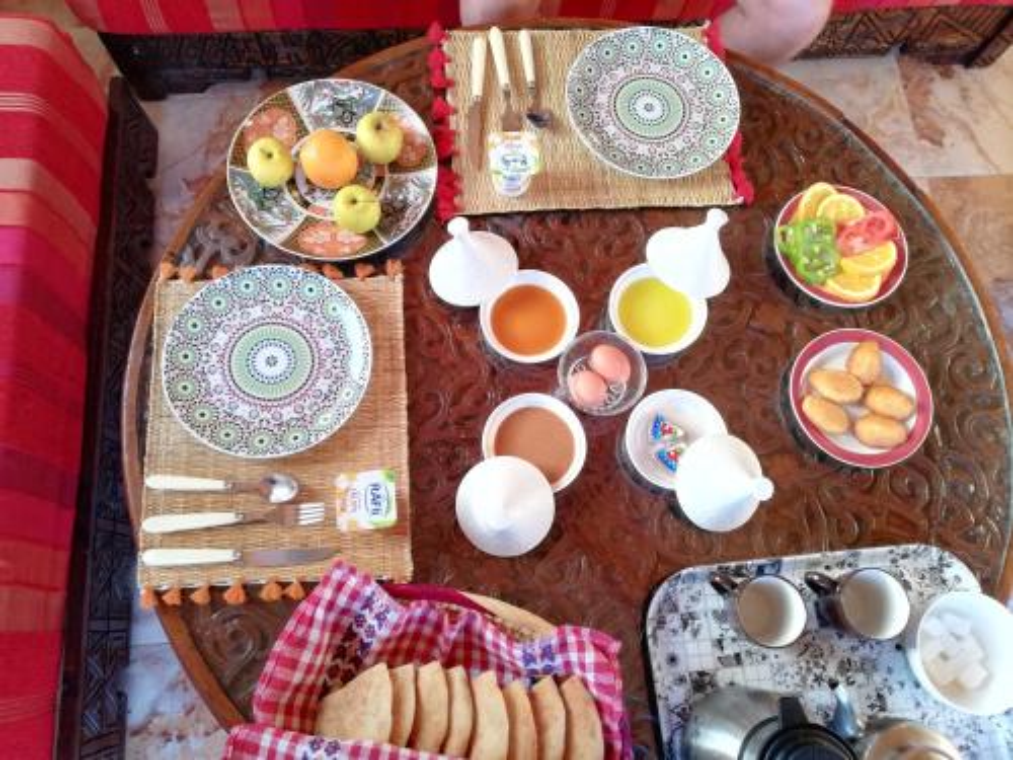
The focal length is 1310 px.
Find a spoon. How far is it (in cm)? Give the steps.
Pixel: (211, 485)
Edge pixels: (144, 481), (298, 489)
Size in the image = √((298 - 144)² + (489 - 481)²) = 154 px
Physical size ≈ 18.2 cm
Distance = focal length · physical size / size in the image = 1310 · 18.2 / 154 = 154.8 cm
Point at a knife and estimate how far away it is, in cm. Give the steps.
Pixel: (234, 558)
Edge pixels: (140, 558), (333, 556)
Size in the image = √((333 - 140)² + (558 - 556)²) = 193 px
Physical size ≈ 22.1 cm
Distance = focal length · physical size / size in the image = 1310 · 22.1 / 193 = 150.0 cm
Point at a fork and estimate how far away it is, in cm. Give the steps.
Pixel: (238, 517)
Edge pixels: (140, 525), (325, 511)
Size in the image = √((325 - 140)² + (525 - 511)²) = 186 px
Physical size ≈ 21.8 cm
Distance = focal length · physical size / size in the image = 1310 · 21.8 / 186 = 153.5 cm
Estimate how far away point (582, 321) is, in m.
1.656
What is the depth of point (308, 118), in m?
1.702
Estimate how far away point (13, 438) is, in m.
1.691
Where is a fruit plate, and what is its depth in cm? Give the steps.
Pixel: (310, 201)
Edge pixels: (227, 171), (434, 171)
Size in the image = 434 - 227 = 207 px
Physical size ≈ 26.5 cm
Distance = focal length · physical size / size in the image = 1310 · 26.5 / 207 = 167.7 cm
